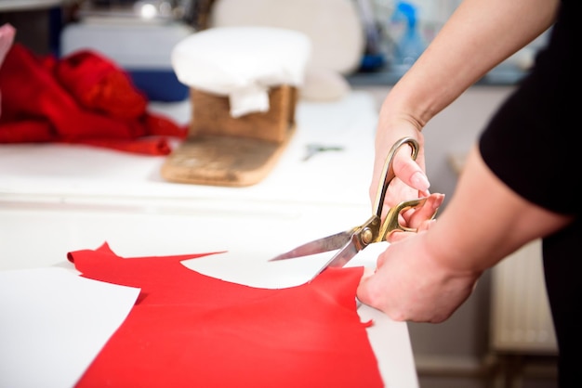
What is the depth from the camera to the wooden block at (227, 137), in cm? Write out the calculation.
Edge pixels: (162, 177), (296, 88)
True size across the view ≈ 27.5 cm
Size in the image = √((296 − 162)² + (177 − 88)²) = 161 px
Focal length ≈ 700 px
Depth = focal length × true size ÷ size in the image = 700 × 27.5 ÷ 161 = 119.6 cm
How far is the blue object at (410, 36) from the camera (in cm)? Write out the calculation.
Edge pixels: (404, 0), (411, 64)
True size across the view ≈ 19.0 cm
Size in the image = √((411 − 404)² + (64 − 0)²) = 64 px
Depth = focal length × true size ÷ size in the image = 700 × 19.0 ÷ 64 = 207.8 cm
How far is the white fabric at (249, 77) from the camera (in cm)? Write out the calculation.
Edge pixels: (170, 57), (310, 57)
True size across the view ≈ 22.6 cm
Size in the image = 310 − 170 = 140 px
Depth = focal length × true size ÷ size in the image = 700 × 22.6 ÷ 140 = 113.0 cm
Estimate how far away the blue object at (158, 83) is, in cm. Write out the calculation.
Edge pixels: (128, 70), (188, 96)
True size across the view ≈ 14.5 cm
Size in the image = √((188 − 128)² + (96 − 70)²) = 65 px
Depth = focal length × true size ÷ size in the image = 700 × 14.5 ÷ 65 = 156.2 cm
